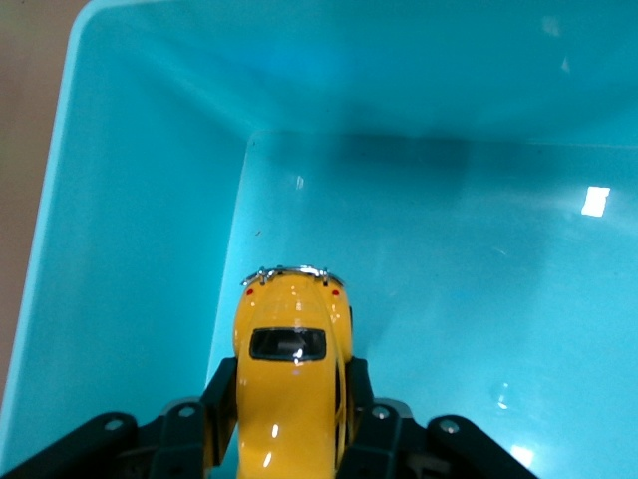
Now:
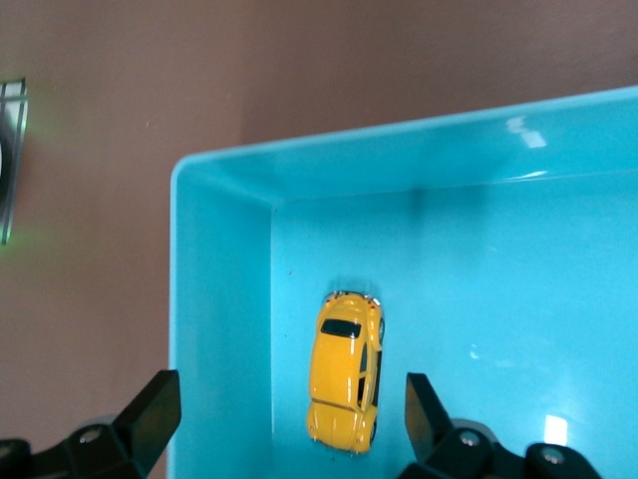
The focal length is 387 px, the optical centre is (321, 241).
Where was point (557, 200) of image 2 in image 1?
out of view
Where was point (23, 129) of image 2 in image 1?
out of view
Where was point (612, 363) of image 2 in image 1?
out of view
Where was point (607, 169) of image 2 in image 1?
out of view
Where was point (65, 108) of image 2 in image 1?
out of view
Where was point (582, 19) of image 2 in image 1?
out of view
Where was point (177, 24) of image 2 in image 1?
out of view
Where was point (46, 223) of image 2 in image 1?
out of view
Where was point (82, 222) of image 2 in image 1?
[5, 124]
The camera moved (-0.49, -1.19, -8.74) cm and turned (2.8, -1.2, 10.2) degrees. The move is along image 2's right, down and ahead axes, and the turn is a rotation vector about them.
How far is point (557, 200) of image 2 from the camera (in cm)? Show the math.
Match in image 1: out of view, so can't triangulate
Estimated depth ≈ 22.9 cm
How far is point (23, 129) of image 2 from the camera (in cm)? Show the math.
Match in image 1: out of view, so can't triangulate
Estimated depth ≈ 44.7 cm
